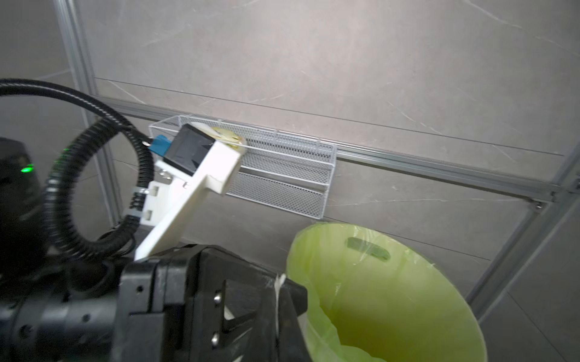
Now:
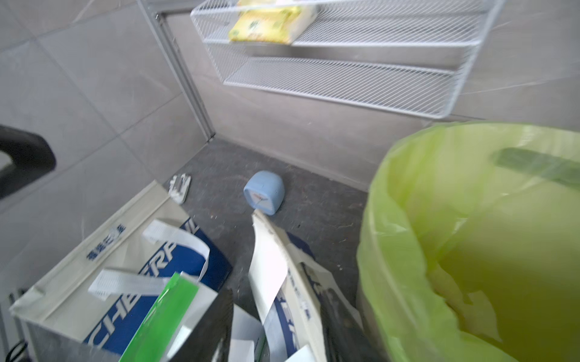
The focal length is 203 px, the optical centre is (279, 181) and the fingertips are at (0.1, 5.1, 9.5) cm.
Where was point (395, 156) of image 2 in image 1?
[298, 240]
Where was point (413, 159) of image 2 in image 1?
[307, 244]
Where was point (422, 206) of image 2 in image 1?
[317, 275]
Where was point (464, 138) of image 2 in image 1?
[330, 231]
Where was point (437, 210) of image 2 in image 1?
[325, 277]
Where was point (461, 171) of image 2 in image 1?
[332, 251]
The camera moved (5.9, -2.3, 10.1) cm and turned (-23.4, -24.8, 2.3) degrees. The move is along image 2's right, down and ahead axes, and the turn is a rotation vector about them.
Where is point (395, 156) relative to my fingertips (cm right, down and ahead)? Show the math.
Same point in image 1: (298, 240)
Lens distortion: small
With the camera's turn undone = (298, 240) rotated by (23.4, 24.8, -2.3) degrees = (397, 154)
Shift in x = 397 - 395 = 2 px, too small to triangulate
Estimated depth ≈ 20.9 cm
Right of the camera = (x - centre x) × depth / focal length = (395 - 279) × 20.9 / 203 = 11.9 cm
Down from the camera = (y - centre y) × depth / focal length = (156 - 181) × 20.9 / 203 = -2.6 cm
Offset = (right, down, depth) - fingertips = (11.9, -2.6, 20.9) - (0.1, 5.1, 9.5) = (11.8, -7.7, 11.4) cm
Is that point where the fingertips would close? no
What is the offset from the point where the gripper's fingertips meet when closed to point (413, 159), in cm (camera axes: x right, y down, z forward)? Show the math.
Same point in image 1: (307, 244)
Lens distortion: small
With the camera's turn undone = (307, 244) rotated by (23.4, 24.8, -2.3) degrees = (408, 158)
Shift in x = 408 - 413 = -5 px, too small to triangulate
Estimated depth ≈ 22.3 cm
Right of the camera ≈ 14.7 cm
Down from the camera ≈ -2.2 cm
Offset = (right, down, depth) - fingertips = (14.7, -2.2, 22.3) - (0.1, 5.1, 9.5) = (14.6, -7.3, 12.8) cm
Is that point where the fingertips would close? no
